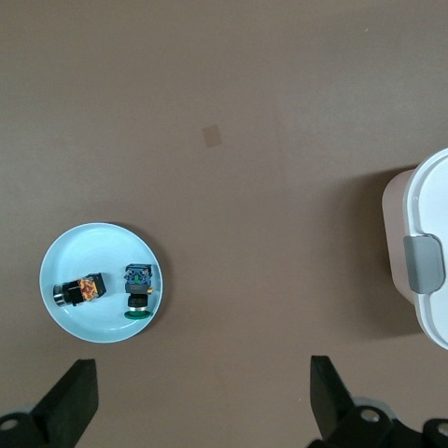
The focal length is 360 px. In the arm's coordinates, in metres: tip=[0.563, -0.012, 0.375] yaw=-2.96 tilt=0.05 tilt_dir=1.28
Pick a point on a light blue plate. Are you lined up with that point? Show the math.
Light blue plate: pixel (91, 247)
Spot straight below the gripper: (227, 236)
Error right in the picture ≈ -0.208 m
Error up in the picture ≈ -0.014 m
Picture right, in the arm's axes = (cos(yaw), sin(yaw)) = (cos(-2.96), sin(-2.96)) = (-0.984, -0.181)
Picture up, in the arm's axes = (-sin(yaw), cos(yaw)) = (0.181, -0.984)
Move = error right * picture right + error up * picture up = -0.208 * (-0.984, -0.181) + (-0.014) * (0.181, -0.984) = (0.202, 0.051) m
Target = tip + move = (0.563, -0.012) + (0.202, 0.051) = (0.765, 0.039) m
Length of the move = sqrt(0.202^2 + 0.051^2) = 0.208 m
Lined up (within 0.02 m)? 0.208 >= 0.02, so no
